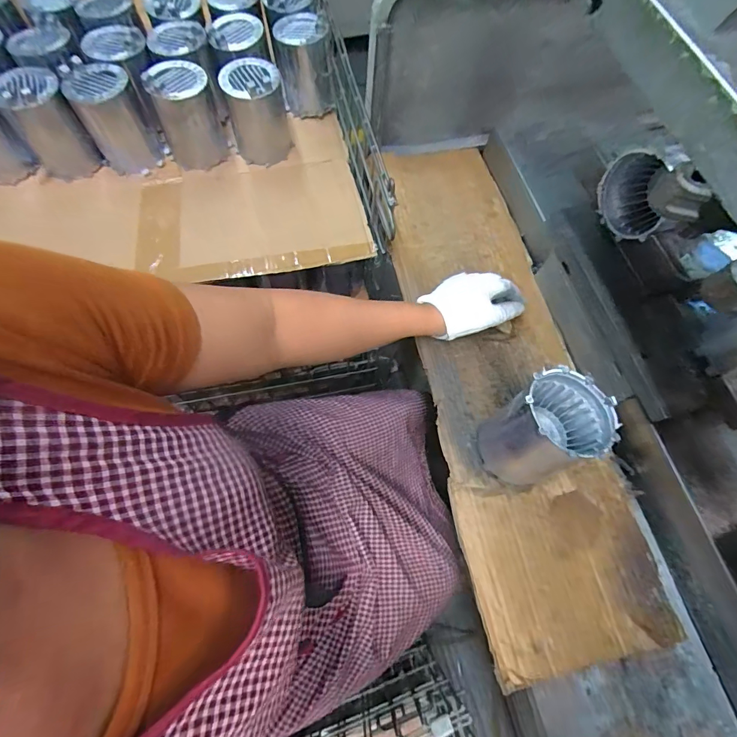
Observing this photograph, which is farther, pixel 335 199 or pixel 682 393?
pixel 335 199

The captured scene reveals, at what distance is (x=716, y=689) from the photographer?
1.341 feet

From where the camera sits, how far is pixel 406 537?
0.594m

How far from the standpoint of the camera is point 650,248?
0.438 m

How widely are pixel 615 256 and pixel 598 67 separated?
0.399 meters

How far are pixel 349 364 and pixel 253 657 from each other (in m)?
0.711

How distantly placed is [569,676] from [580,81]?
33.65 inches

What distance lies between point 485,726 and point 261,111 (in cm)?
129.4

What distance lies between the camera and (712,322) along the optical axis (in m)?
0.413

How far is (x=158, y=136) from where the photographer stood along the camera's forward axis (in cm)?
65.0

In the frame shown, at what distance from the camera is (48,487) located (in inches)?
7.66

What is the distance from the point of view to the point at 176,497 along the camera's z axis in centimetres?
25.3

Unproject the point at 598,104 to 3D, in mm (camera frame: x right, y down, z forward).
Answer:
(418, -480, 704)

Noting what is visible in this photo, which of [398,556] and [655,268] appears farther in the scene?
[398,556]

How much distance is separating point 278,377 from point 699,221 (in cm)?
80.2

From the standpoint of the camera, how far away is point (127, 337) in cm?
25.4

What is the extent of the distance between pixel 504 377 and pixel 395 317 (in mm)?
175

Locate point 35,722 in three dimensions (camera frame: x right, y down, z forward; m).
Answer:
(-0.141, 0.150, 0.164)

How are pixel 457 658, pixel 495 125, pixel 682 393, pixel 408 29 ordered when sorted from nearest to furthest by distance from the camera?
pixel 682 393
pixel 408 29
pixel 495 125
pixel 457 658

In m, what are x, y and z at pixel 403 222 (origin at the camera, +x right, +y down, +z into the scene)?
(0.053, -0.223, 0.590)

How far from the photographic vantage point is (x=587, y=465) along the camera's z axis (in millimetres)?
480

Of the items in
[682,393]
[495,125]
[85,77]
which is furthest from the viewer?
[495,125]
